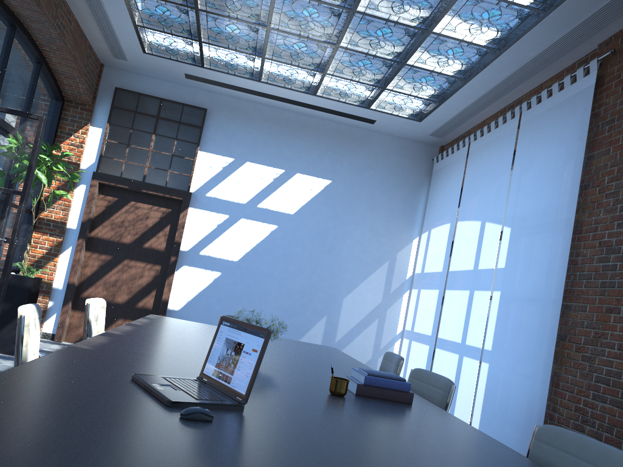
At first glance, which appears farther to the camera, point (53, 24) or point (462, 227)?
point (462, 227)

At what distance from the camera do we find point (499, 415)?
5.14 m

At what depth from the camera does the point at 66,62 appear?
6.73m

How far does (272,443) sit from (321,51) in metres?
5.44

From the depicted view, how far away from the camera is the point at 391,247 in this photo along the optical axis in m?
8.35

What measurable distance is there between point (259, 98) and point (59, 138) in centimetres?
289

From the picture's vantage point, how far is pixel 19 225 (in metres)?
5.06

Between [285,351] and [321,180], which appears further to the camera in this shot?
[321,180]

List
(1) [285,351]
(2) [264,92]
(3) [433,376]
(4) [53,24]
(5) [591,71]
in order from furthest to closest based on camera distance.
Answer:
(2) [264,92] → (4) [53,24] → (5) [591,71] → (1) [285,351] → (3) [433,376]

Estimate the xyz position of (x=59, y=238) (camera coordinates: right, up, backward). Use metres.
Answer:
(-3.52, 0.24, -7.54)

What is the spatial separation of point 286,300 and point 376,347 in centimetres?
156

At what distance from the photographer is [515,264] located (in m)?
5.42

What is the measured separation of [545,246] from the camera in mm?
4951

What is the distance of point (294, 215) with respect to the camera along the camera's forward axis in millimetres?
8138

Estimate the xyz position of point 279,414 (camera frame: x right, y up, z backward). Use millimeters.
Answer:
(-111, -552, -1867)

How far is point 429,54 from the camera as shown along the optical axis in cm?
572

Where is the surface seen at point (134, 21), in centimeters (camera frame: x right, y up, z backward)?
(-205, 271, -626)

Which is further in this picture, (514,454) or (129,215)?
(129,215)

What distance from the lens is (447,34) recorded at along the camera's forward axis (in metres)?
5.26

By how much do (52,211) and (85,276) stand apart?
102cm

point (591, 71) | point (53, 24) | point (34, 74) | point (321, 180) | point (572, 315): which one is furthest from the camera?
point (321, 180)

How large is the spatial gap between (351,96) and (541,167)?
9.51 feet

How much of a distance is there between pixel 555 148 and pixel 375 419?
402 centimetres
